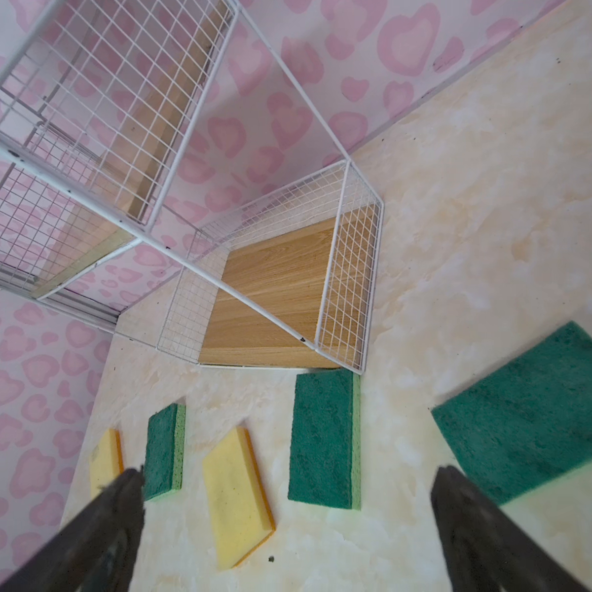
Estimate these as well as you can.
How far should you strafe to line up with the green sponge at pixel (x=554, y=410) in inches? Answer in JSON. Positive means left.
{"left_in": -6.8}
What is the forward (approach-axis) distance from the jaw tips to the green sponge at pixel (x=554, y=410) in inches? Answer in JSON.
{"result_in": 3.8}
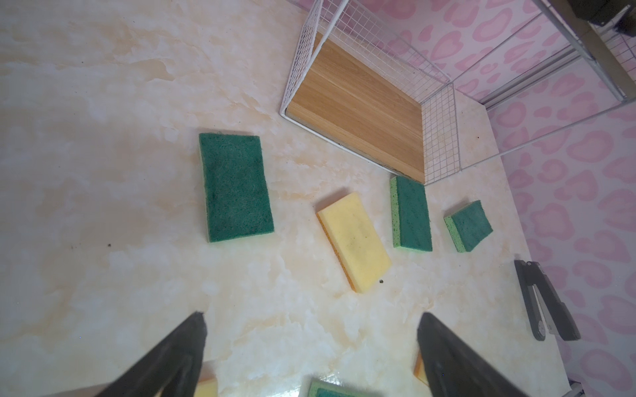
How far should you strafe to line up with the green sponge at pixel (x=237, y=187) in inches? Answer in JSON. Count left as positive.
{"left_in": 3.1}
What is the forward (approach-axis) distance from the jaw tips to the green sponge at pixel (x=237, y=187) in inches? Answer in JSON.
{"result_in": 6.6}
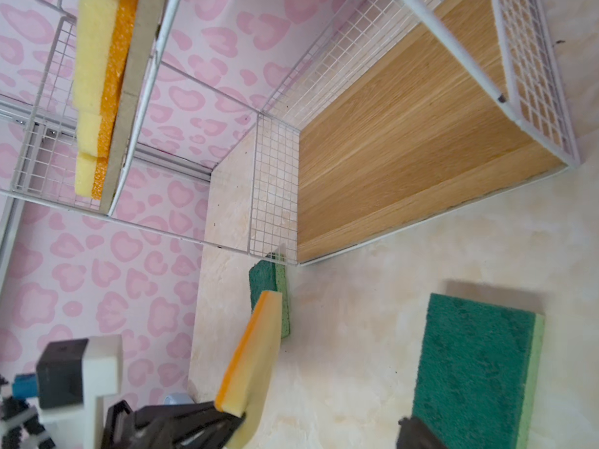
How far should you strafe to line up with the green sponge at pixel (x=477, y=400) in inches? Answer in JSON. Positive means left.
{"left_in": -5.1}
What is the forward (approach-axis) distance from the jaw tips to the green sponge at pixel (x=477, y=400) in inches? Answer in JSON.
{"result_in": 3.4}
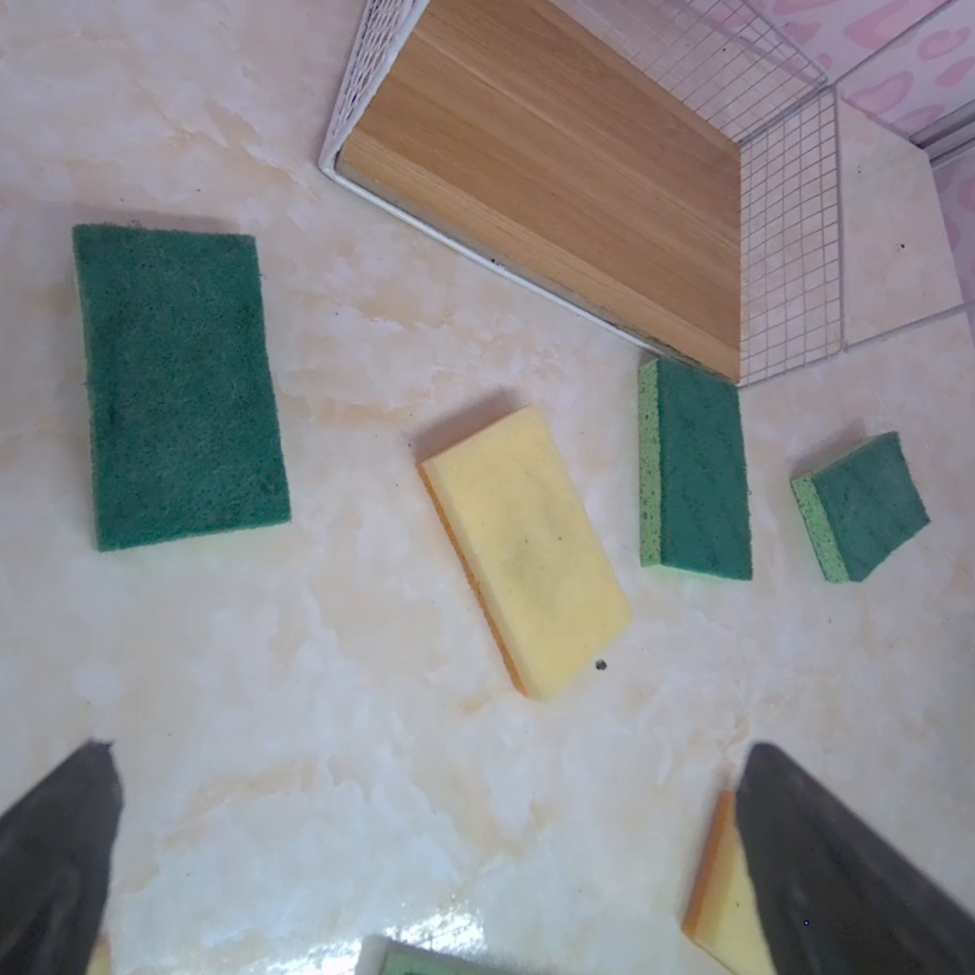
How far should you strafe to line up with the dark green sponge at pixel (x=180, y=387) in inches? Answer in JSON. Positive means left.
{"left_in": 3.5}
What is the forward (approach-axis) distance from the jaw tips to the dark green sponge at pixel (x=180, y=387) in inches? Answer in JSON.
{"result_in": 6.4}
